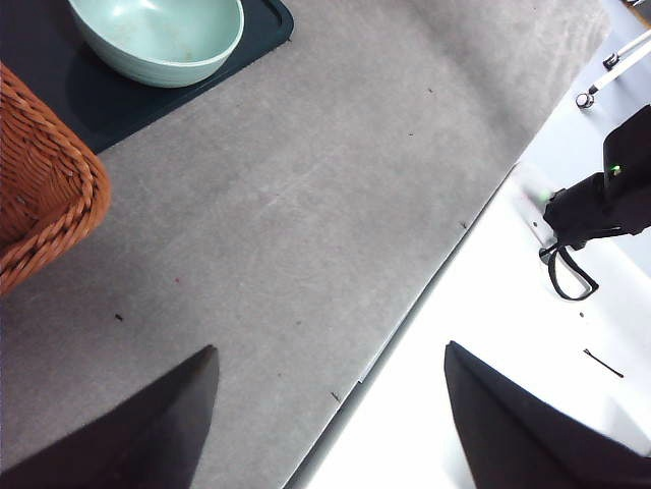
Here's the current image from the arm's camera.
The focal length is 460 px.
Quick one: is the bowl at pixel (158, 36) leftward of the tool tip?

yes

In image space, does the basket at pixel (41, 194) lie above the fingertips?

yes

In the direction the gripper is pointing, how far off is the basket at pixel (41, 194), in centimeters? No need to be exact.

17 cm

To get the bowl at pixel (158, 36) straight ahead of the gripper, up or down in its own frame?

up

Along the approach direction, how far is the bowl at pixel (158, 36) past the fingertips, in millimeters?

310 mm

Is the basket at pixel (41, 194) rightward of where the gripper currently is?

no

